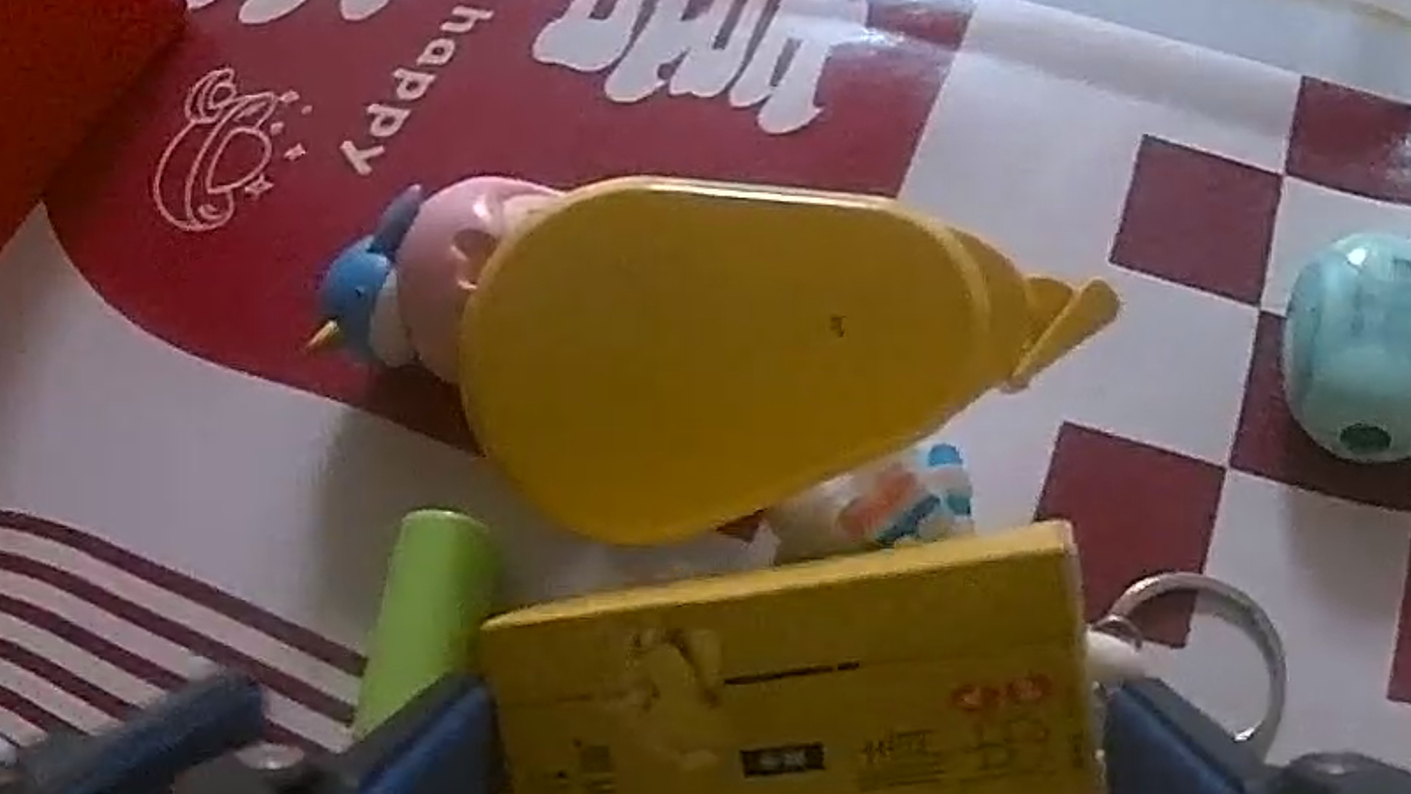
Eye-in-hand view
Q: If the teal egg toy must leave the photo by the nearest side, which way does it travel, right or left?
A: right
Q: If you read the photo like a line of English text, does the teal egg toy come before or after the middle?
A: after
